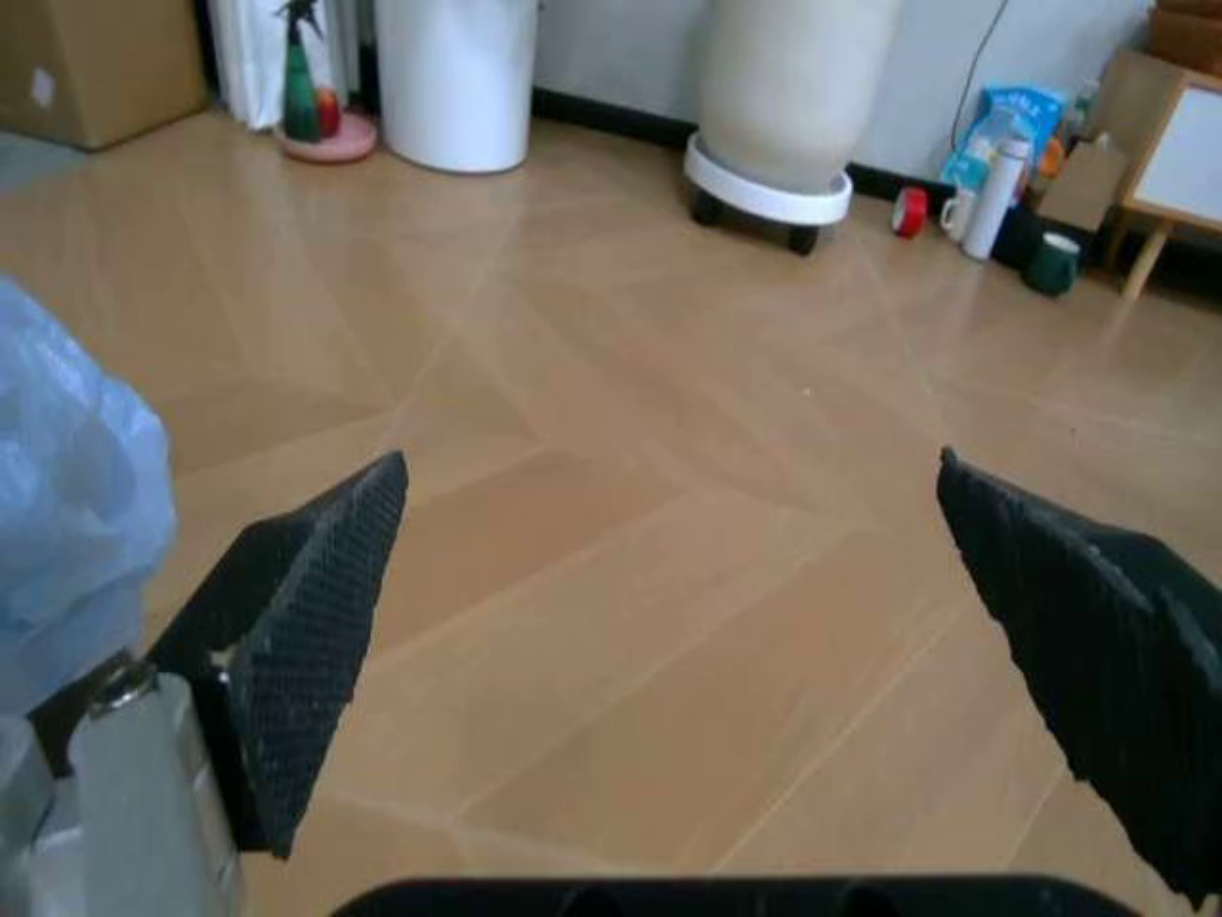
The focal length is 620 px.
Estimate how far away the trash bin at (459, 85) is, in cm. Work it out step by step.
Actual size ≈ 33.7 cm
Edge pixels: (380, 85), (531, 85)
Size in pixels = 531 - 380 = 151 px
Depth = focal length · actual size / size in pixels = 620 · 33.7 / 151 = 138.4 cm
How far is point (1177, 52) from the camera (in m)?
1.41
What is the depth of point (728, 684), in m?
0.61
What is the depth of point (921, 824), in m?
0.55
